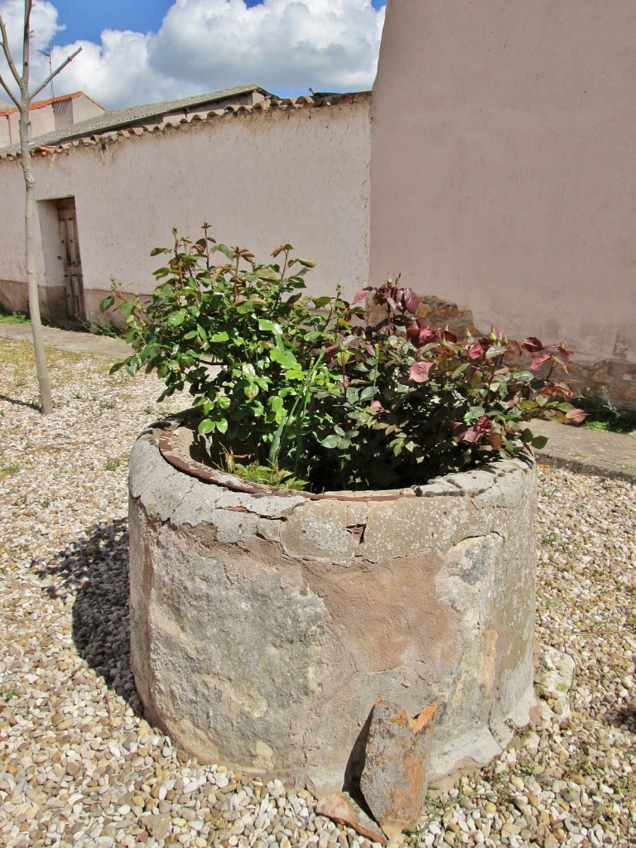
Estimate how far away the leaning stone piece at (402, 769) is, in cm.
180.1
